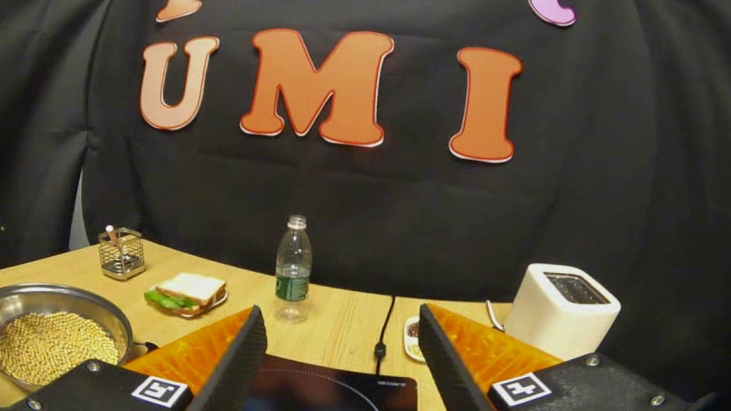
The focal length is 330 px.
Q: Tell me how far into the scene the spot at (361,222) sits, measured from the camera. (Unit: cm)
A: 75.1 centimetres
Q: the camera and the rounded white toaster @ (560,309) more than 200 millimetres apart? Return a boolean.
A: true
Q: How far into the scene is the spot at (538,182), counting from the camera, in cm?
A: 68.3 centimetres
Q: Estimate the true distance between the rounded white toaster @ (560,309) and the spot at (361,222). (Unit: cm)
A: 49.8 centimetres
